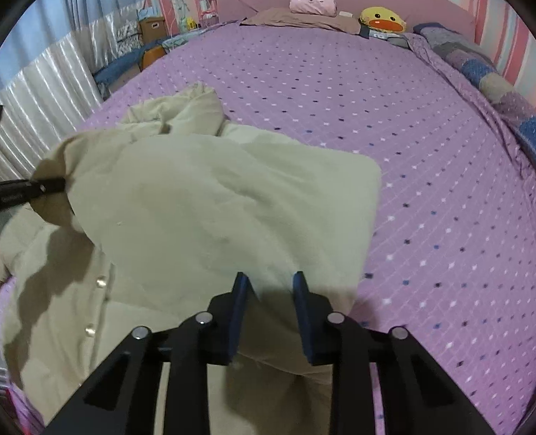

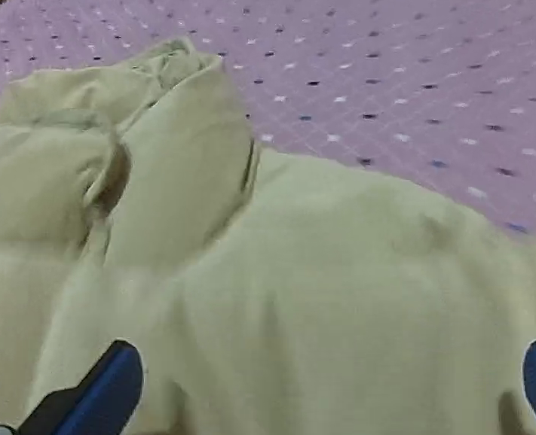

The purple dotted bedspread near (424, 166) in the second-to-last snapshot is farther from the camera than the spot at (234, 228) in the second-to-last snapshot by 0.163 metres.
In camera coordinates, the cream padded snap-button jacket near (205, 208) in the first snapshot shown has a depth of 0.125 metres.
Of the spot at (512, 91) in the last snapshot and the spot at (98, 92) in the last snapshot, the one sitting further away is the spot at (512, 91) in the last snapshot.
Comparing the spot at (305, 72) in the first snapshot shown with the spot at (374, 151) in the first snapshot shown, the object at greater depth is the spot at (305, 72) in the first snapshot shown.
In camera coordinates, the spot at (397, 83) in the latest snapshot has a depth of 0.393 metres.
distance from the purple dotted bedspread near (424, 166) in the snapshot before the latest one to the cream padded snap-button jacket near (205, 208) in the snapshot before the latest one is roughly 0.345 metres
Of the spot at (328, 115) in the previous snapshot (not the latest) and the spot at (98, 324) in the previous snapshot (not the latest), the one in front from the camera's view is the spot at (98, 324) in the previous snapshot (not the latest).
